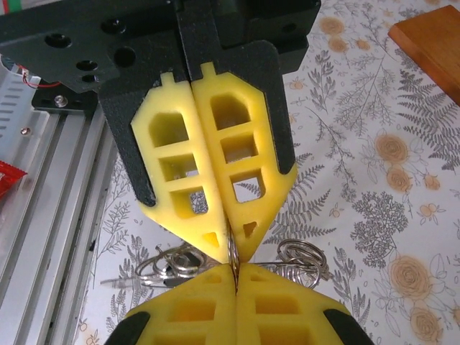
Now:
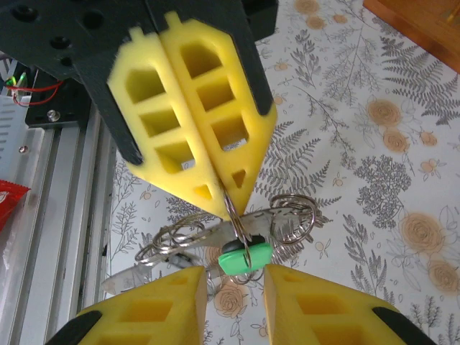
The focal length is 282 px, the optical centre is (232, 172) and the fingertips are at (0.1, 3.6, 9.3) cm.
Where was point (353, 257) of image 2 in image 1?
[338, 292]
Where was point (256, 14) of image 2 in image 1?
[286, 53]
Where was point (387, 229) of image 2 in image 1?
[376, 268]
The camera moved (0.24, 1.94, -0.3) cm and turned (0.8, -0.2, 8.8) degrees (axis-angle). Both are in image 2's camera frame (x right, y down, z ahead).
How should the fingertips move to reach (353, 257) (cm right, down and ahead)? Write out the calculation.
In image 1: (338, 292)
Lens distortion: small
Without the rotation = (338, 292) rotated by (-0.8, 0.2, -8.8) degrees = (357, 279)
Disparity in y = 279 - 257 = 22 px
Pixels from centre = 279 - 172 = 107 px
Depth = (focal length * move down - pixels from centre * move ahead) / disparity = (282 * 1.94 - 107 * (-0.3)) / 22 = (547.08 - (-32.1)) / 22 = 579.18 / 22 = 26.3 cm
Right of the camera: about 11.4 cm
Down from the camera: about 8.1 cm
From the fingertips = (right, down, depth) - fingertips = (11.4, 8.1, 26.3) - (0.1, 3.6, 9.3) = (11.3, 4.5, 17.0) cm
Is that point where the fingertips would close? no
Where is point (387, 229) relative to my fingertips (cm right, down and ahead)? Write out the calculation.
In image 1: (376, 268)
Lens distortion: small
Without the rotation = (376, 268) rotated by (-0.8, 0.2, -8.8) degrees = (391, 249)
Disparity in y = 249 - 229 = 20 px
Pixels from centre = 249 - 172 = 77 px
Depth = (focal length * move down - pixels from centre * move ahead) / disparity = (282 * 1.94 - 77 * (-0.3)) / 20 = (547.08 - (-23.1)) / 20 = 570.18 / 20 = 28.5 cm
Right of the camera: about 15.9 cm
Down from the camera: about 5.9 cm
From the fingertips = (right, down, depth) - fingertips = (15.9, 5.9, 28.5) - (0.1, 3.6, 9.3) = (15.8, 2.3, 19.2) cm
Is that point where the fingertips would close? no
